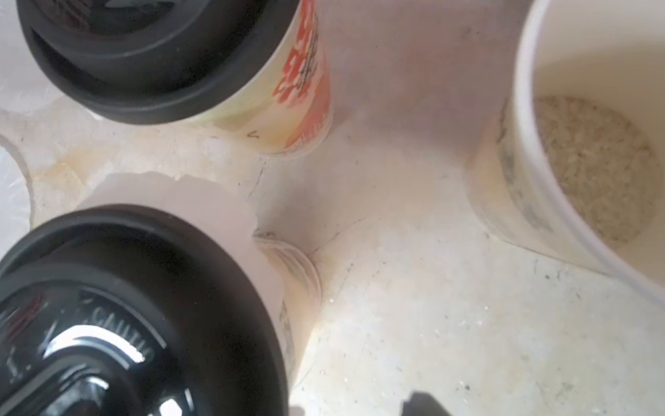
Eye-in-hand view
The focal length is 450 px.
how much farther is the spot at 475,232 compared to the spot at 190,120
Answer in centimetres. 14.9 centimetres
